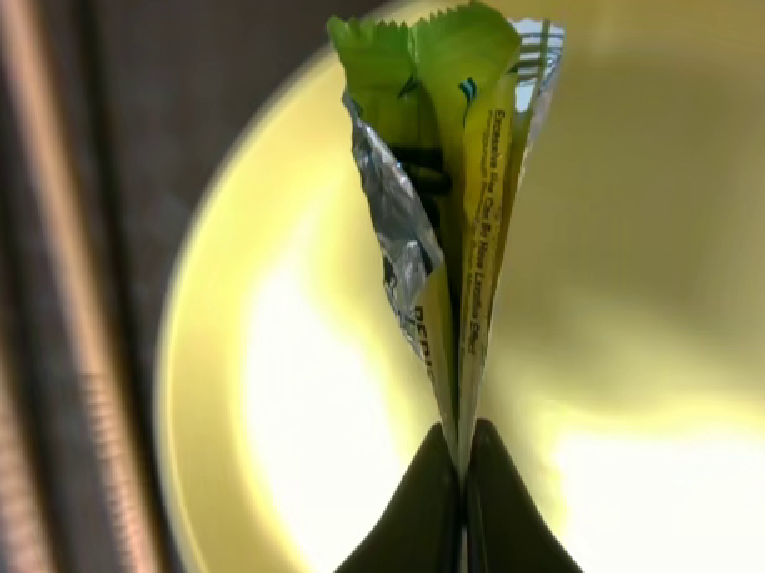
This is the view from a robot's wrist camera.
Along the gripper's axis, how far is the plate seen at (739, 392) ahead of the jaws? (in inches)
0.9
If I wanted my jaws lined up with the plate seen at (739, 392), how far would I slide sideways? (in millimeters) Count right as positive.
61
